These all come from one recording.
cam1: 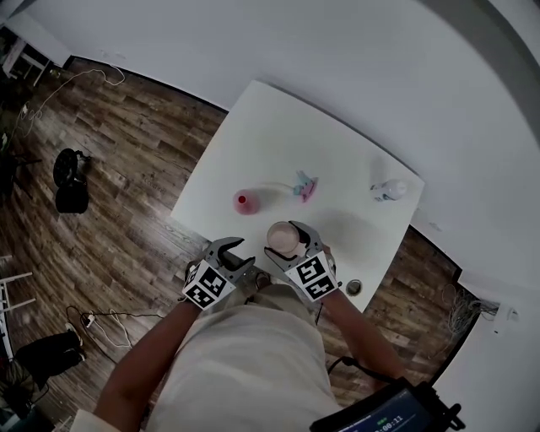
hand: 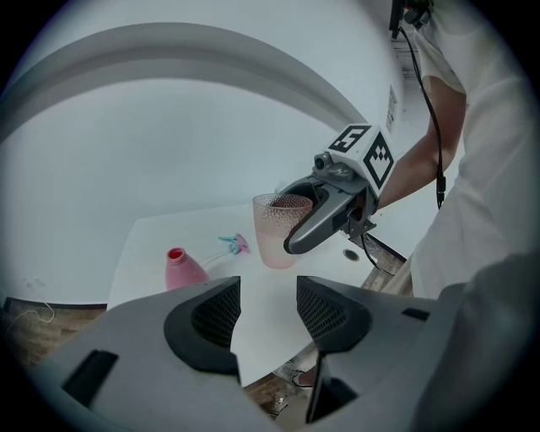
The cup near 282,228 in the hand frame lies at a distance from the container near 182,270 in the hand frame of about 15.1 cm.
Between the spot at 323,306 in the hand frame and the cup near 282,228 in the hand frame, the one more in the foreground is the spot at 323,306 in the hand frame.
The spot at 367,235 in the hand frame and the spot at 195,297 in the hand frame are 292.5 cm apart.
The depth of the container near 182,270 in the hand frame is 14.9 cm.
